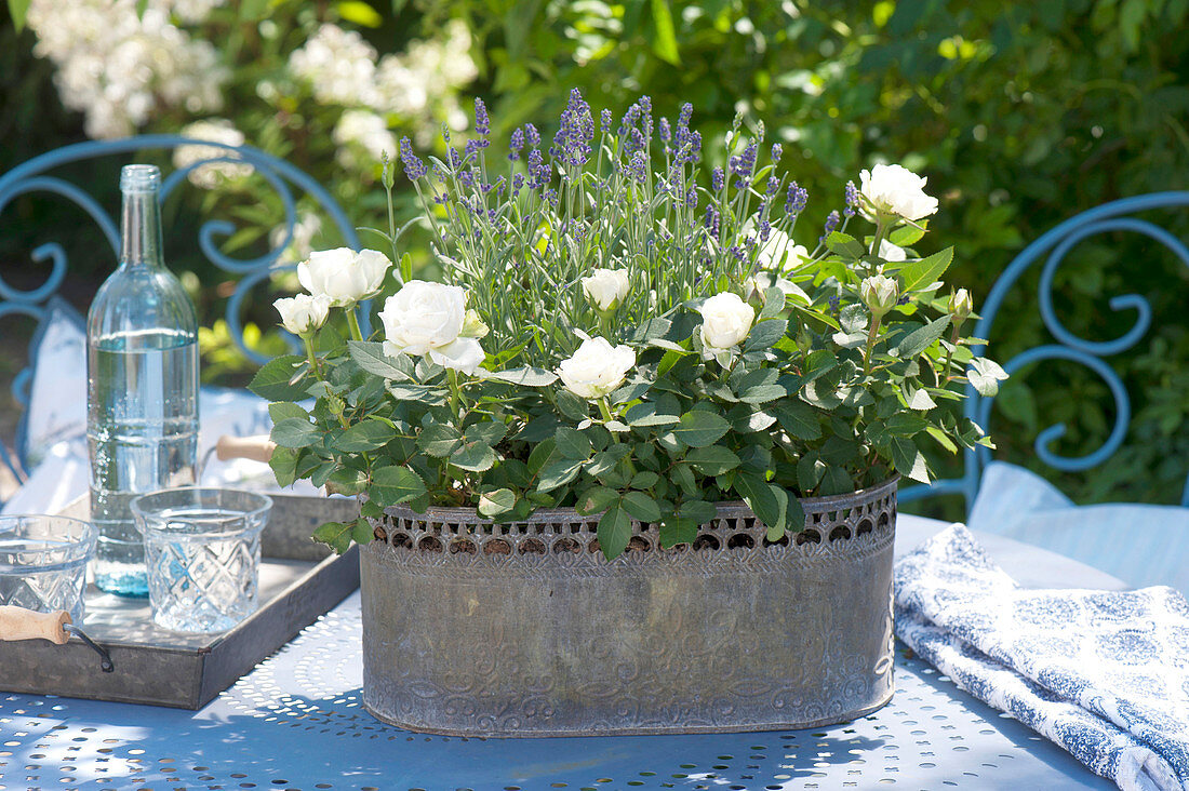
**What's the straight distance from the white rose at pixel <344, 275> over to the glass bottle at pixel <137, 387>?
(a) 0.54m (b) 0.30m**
(b) 0.30m

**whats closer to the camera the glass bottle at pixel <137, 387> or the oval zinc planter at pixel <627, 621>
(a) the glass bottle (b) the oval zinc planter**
(b) the oval zinc planter

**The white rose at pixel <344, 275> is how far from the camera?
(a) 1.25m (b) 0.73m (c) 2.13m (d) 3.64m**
(a) 1.25m

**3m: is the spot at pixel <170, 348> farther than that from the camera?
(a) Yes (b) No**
(b) No

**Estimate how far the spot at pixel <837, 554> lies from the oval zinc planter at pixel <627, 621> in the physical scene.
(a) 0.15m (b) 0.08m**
(a) 0.15m

